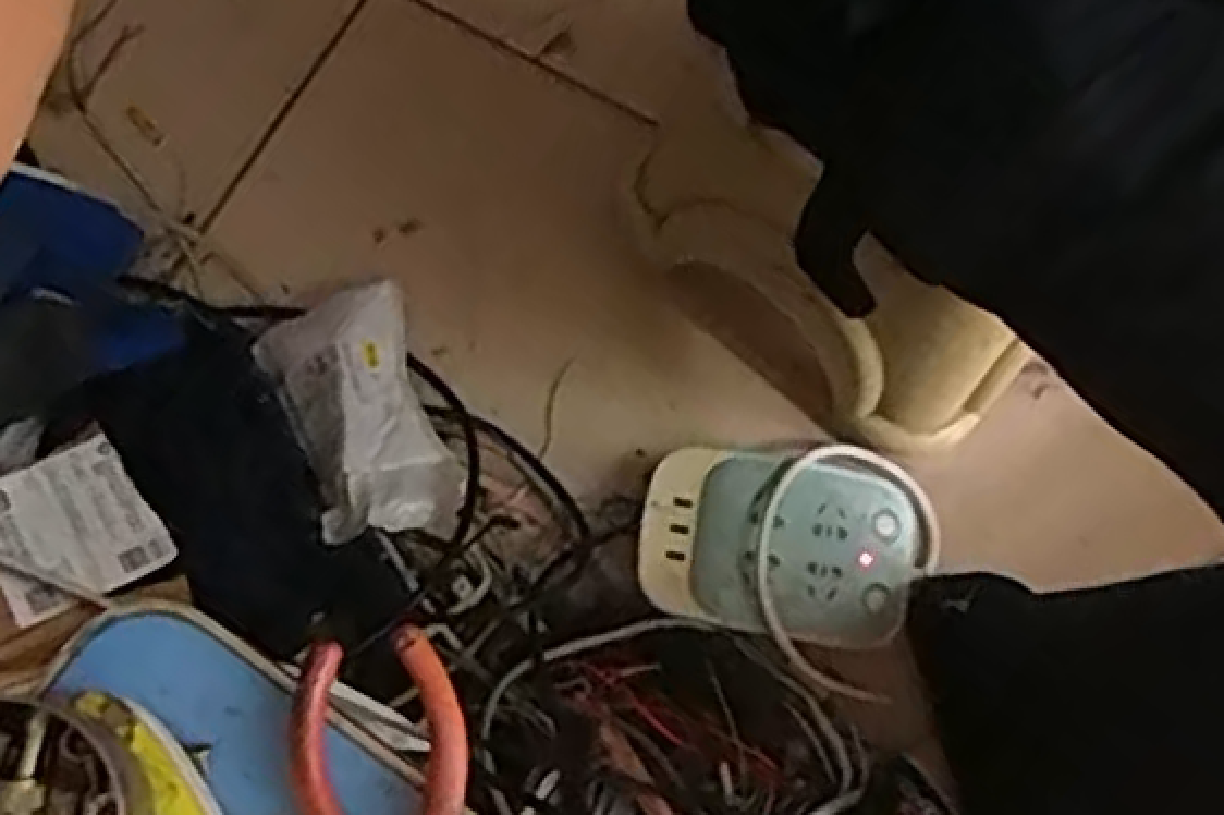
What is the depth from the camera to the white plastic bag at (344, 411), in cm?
85.5
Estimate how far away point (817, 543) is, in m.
0.825
